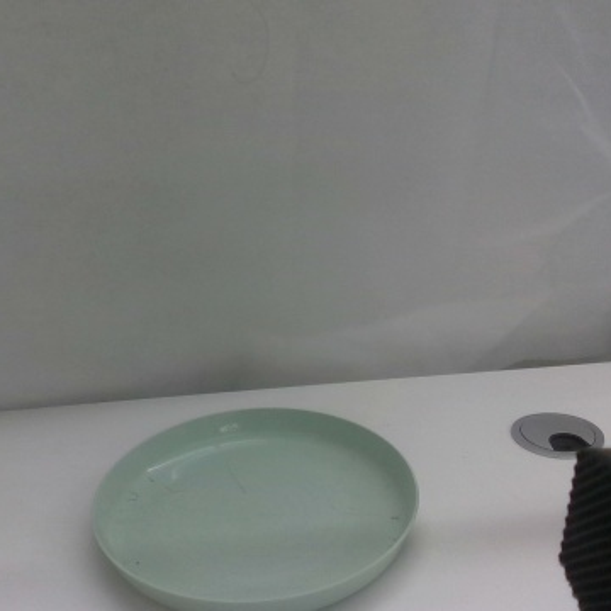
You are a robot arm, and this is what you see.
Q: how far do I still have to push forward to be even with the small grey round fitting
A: 0.351m ahead.
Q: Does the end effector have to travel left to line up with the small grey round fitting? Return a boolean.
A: false
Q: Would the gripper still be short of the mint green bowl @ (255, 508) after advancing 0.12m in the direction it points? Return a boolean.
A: true
